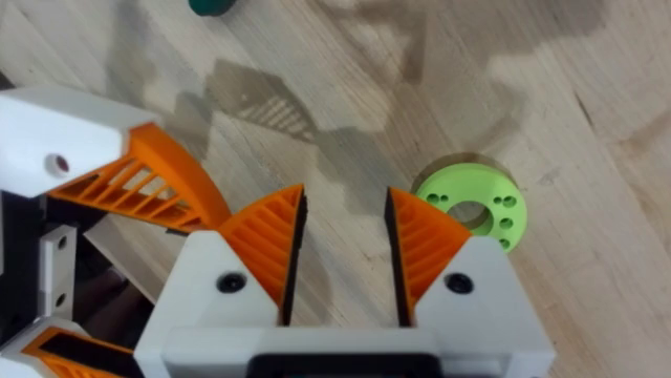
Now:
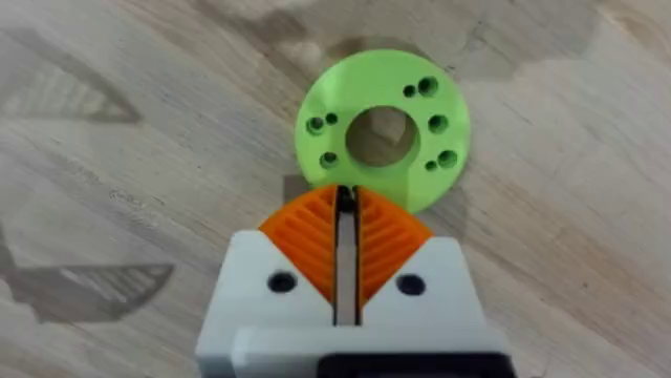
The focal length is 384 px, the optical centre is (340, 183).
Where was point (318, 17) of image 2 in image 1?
[457, 133]
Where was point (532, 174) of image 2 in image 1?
[548, 266]
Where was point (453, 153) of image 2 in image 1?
[508, 242]
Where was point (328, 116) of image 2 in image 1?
[443, 196]
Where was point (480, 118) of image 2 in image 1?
[531, 223]
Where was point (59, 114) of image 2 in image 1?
[271, 131]
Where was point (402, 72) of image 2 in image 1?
[495, 187]
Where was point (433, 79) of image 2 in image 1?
[514, 198]
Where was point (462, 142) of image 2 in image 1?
[516, 237]
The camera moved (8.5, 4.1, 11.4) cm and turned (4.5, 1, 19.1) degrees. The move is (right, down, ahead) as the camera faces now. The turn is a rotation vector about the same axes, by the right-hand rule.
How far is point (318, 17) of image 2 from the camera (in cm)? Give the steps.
In image 1: (457, 133)
Lens distortion: small
With the camera's turn undone = (457, 133) rotated by (-4.5, -1, -19.1) degrees = (431, 129)
Parallax in x = 431 - 318 = 113 px
Pixels from centre = 431 - 340 = 91 px
Depth = (focal length * move right - pixels from centre * move ahead) / parallax = (384 * 8.5 - 91 * 11.4) / 113 = (3264 - 1037.4) / 113 = 2226.6 / 113 = 19.7 cm
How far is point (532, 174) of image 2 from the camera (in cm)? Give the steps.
In image 1: (548, 266)
Lens distortion: small
With the camera's turn undone = (548, 266) rotated by (-4.5, -1, -19.1) degrees = (563, 224)
Parallax in y = 224 - 174 = 50 px
Pixels from centre = 224 - 183 = 41 px
Depth = (focal length * move down - pixels from centre * move ahead) / parallax = (384 * 4.1 - 41 * 11.4) / 50 = (1574.4 - 467.4) / 50 = 1107 / 50 = 22.1 cm
